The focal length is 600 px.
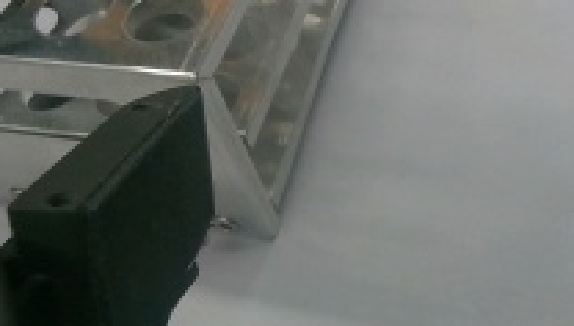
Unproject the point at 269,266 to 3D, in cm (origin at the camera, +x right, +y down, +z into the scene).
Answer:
(-0.4, 3.1, 18.5)

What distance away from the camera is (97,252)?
0.072 meters

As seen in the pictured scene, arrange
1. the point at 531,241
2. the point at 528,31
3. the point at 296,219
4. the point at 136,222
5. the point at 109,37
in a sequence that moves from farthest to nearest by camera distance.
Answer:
1. the point at 528,31
2. the point at 296,219
3. the point at 531,241
4. the point at 109,37
5. the point at 136,222

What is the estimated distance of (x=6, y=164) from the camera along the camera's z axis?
7.73 inches

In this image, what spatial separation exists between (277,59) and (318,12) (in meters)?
0.055

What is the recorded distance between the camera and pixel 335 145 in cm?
20.6

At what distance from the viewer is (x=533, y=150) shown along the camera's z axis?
0.187m

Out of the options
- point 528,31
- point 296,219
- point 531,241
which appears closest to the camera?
point 531,241

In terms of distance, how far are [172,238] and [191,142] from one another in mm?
15

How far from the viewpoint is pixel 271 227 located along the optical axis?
0.610ft

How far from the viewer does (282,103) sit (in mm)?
200

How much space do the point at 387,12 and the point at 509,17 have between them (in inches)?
1.93

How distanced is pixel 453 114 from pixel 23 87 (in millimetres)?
129

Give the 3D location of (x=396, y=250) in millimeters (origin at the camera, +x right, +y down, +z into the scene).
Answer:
(33, 26, 179)

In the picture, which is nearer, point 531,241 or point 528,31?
point 531,241

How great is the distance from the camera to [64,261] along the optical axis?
73mm

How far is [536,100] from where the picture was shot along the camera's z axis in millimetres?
198

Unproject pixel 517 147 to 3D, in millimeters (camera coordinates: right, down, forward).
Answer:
(76, -5, 189)

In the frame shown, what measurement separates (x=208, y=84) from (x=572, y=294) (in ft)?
0.368

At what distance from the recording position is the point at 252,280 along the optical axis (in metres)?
0.184

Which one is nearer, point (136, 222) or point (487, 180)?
point (136, 222)

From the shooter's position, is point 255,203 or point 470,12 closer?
point 255,203

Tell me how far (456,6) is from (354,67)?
0.052 metres
